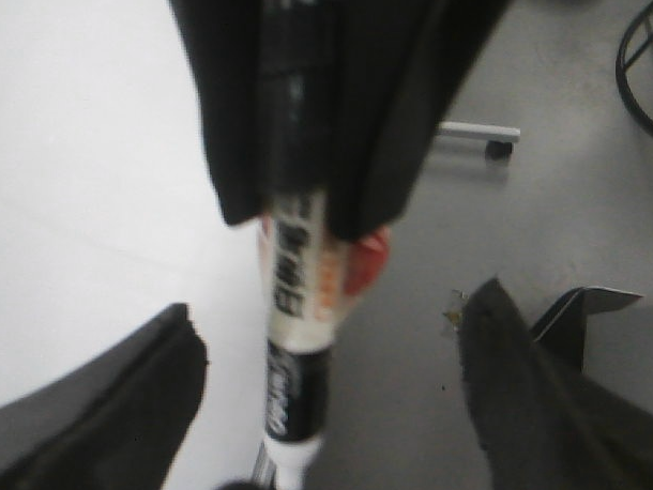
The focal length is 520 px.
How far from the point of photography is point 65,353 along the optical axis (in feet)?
1.054

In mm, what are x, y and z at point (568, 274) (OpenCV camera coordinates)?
(503, 61, 1094)

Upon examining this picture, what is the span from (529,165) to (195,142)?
1.012m

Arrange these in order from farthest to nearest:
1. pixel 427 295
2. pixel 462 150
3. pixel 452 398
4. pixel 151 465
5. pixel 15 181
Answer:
pixel 462 150 > pixel 427 295 > pixel 452 398 > pixel 15 181 > pixel 151 465

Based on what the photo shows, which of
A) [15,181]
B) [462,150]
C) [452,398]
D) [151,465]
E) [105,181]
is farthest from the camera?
[462,150]

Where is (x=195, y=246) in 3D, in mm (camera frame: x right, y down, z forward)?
(-93, 1, 374)

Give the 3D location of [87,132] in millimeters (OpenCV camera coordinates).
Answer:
(-148, -70, 326)

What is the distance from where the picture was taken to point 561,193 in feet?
3.825

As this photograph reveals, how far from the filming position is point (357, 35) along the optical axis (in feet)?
0.220

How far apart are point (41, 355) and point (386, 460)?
0.809 metres

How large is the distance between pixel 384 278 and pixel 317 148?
3.614 feet

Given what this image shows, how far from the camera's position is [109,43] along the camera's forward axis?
1.089 feet

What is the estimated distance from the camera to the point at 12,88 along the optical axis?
0.979 ft

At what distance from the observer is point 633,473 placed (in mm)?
64

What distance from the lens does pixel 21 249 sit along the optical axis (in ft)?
1.002

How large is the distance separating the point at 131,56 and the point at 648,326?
0.651 metres

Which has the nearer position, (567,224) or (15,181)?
(15,181)

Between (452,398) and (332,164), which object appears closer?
(332,164)

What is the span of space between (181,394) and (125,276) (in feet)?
0.843

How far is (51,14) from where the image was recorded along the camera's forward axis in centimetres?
30.9

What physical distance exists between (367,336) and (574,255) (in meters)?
0.467

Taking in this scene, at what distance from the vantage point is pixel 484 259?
114.4cm

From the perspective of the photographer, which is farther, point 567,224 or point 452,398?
point 567,224
